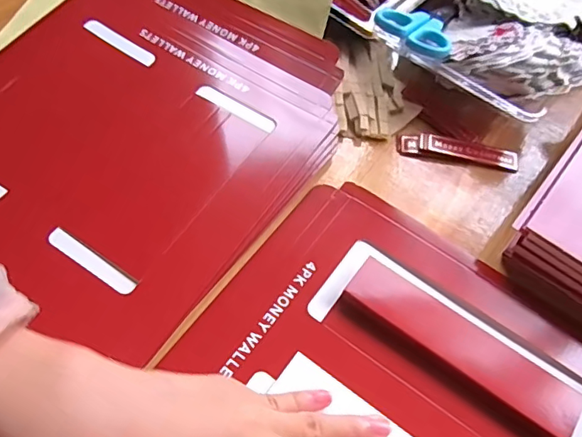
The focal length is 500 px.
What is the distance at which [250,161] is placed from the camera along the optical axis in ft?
0.997

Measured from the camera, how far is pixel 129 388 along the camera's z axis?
171mm

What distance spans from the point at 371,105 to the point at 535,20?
0.378 ft

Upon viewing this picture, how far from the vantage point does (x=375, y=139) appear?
33.7cm

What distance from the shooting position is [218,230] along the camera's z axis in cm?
27.7

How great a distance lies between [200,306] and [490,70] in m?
0.225

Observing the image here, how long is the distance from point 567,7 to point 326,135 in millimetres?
179

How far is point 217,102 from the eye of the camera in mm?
326

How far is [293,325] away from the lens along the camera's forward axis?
0.262 m

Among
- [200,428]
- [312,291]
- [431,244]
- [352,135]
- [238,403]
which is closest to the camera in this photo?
[200,428]

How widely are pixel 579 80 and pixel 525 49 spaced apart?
0.036m

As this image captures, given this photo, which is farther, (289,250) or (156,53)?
(156,53)

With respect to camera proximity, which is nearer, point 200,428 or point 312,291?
point 200,428

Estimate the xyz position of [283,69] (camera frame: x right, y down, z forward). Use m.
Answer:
(-0.008, -0.101, 0.355)

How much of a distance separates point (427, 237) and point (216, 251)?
0.412 ft

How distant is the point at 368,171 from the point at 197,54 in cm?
14.2

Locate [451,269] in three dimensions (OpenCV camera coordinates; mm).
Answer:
(89, 31, 296)

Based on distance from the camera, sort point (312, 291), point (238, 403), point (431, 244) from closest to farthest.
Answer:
point (238, 403), point (312, 291), point (431, 244)

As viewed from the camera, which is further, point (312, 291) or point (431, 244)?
point (431, 244)

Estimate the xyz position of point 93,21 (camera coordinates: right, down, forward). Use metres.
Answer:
(-0.140, -0.136, 0.347)

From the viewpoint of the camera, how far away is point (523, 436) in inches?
9.96

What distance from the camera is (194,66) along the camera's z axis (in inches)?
13.53

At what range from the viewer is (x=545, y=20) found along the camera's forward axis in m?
0.353
